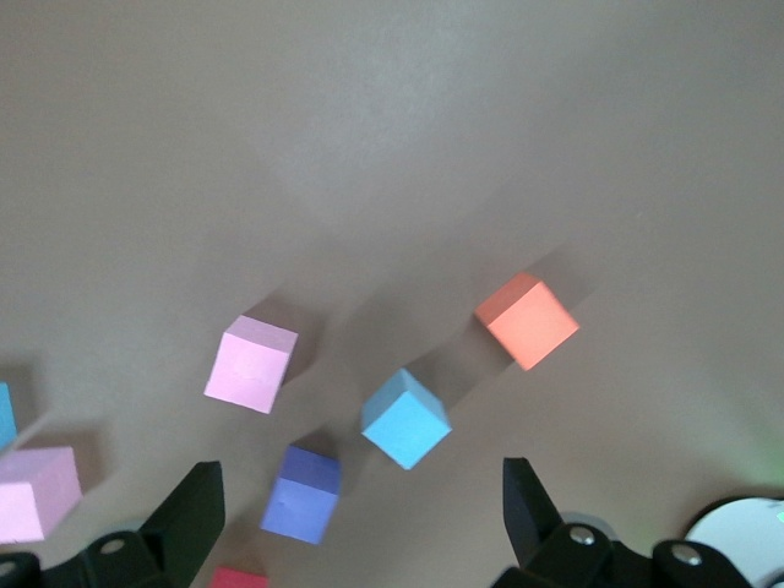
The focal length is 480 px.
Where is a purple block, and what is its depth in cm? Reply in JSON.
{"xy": [254, 352], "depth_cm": 42.0}
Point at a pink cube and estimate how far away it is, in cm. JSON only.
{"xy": [39, 480], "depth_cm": 44.2}
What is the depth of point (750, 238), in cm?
48.6
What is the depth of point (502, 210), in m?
0.47
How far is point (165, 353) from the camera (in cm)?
47.6
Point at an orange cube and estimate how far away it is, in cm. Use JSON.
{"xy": [523, 315], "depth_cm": 42.8}
